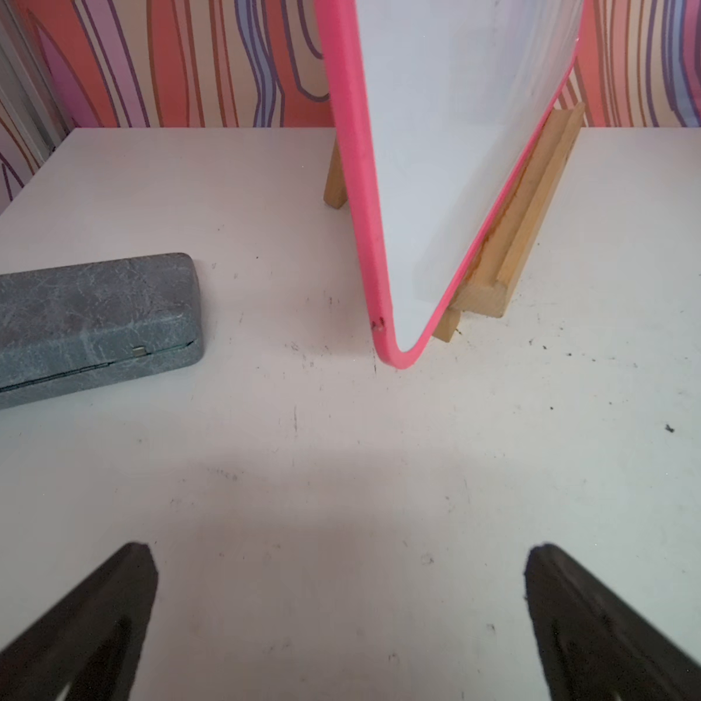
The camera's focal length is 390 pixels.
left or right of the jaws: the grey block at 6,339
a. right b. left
b
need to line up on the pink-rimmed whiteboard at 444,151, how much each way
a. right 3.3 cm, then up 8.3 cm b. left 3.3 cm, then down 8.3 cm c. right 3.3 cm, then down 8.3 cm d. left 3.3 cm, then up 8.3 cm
a
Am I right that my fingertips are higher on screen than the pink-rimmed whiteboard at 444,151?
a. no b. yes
a
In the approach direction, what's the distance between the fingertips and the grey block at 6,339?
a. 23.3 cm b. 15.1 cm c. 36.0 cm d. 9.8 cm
d
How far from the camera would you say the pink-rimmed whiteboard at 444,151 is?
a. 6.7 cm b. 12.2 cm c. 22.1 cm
b
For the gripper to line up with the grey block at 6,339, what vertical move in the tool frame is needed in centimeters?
up 1.0 cm
